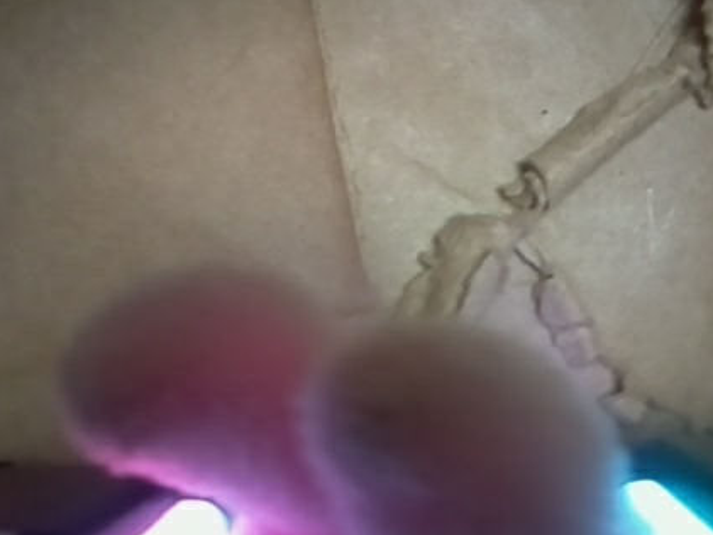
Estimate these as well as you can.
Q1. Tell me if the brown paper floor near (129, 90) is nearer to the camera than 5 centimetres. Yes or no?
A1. No.

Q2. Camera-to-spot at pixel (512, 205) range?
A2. 8.8 centimetres.

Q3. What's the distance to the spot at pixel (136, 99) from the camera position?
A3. 8.7 centimetres.

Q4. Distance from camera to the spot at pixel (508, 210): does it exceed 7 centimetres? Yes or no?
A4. Yes.

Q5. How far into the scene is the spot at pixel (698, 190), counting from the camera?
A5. 8.7 centimetres.

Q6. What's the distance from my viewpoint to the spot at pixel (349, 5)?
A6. 8.8 centimetres.

